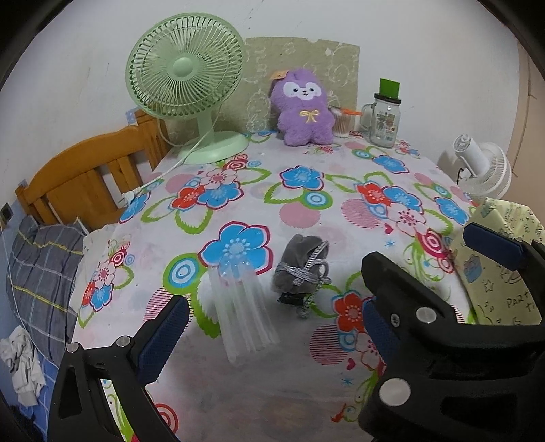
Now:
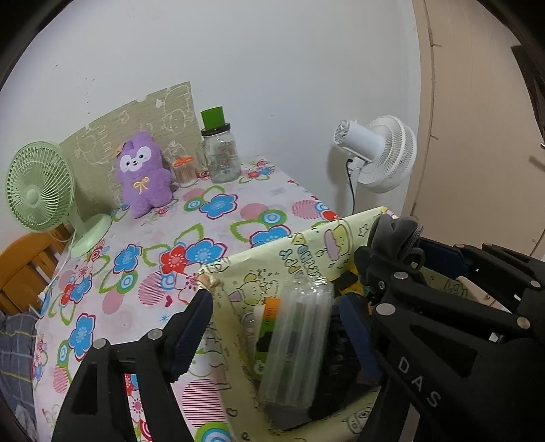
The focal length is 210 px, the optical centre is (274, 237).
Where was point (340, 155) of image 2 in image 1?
[447, 162]
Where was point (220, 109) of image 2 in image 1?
[397, 84]
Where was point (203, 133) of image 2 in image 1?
[376, 95]
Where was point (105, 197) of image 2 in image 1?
[238, 117]
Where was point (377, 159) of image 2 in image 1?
[480, 176]
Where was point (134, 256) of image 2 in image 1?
[315, 177]
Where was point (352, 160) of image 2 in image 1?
[463, 169]
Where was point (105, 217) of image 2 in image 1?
[241, 135]
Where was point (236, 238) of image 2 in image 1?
[424, 195]
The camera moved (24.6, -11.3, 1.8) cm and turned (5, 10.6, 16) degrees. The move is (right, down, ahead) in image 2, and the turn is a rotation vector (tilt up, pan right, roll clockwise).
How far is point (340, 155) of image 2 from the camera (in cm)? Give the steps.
Same point in image 1: (447, 162)
Lens distortion: too large to triangulate
Depth ≈ 78.0 cm
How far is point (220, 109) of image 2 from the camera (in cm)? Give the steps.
Same point in image 1: (397, 84)
Lens distortion: too large to triangulate
Depth ≈ 40.0 cm
